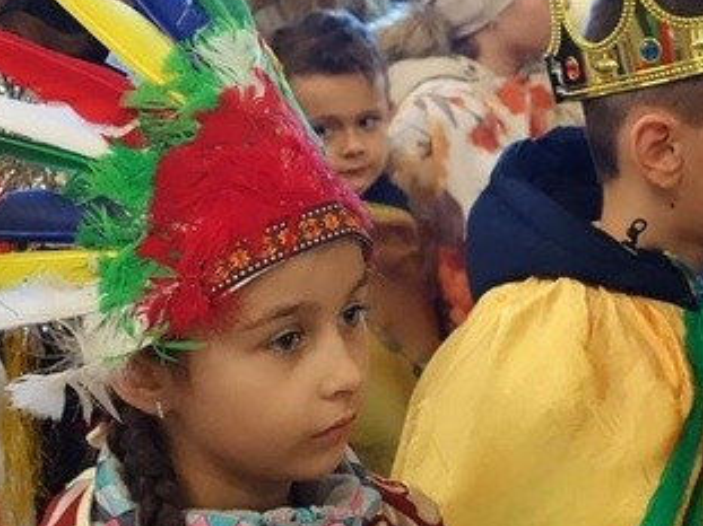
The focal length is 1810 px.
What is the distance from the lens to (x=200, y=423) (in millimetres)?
1964

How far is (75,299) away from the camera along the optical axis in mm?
1886

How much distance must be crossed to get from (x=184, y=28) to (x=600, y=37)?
0.68 m

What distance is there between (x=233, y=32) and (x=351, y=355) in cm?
37

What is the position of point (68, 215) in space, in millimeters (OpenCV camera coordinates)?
(-299, -51, 1936)

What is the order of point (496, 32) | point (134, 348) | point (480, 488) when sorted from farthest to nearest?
point (496, 32) > point (480, 488) > point (134, 348)

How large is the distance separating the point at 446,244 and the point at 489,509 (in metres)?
1.45

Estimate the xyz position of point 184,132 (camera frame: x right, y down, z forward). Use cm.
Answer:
(-17, -14, 189)

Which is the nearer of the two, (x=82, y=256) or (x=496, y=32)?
(x=82, y=256)

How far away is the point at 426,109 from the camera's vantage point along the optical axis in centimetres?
387

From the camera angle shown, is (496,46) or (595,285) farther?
(496,46)

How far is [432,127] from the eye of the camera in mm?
3836

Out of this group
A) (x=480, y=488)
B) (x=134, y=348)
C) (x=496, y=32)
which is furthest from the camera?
(x=496, y=32)

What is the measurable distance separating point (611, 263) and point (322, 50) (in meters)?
1.18

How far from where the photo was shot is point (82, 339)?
191cm

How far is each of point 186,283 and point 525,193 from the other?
2.28 feet

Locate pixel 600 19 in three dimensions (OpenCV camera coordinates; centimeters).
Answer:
(34, -33, 244)

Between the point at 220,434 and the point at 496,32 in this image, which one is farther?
the point at 496,32

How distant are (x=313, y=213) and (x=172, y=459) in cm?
33

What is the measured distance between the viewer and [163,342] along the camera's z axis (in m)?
1.90

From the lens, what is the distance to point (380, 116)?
3.43m

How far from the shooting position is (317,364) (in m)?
1.91

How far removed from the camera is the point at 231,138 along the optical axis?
190cm
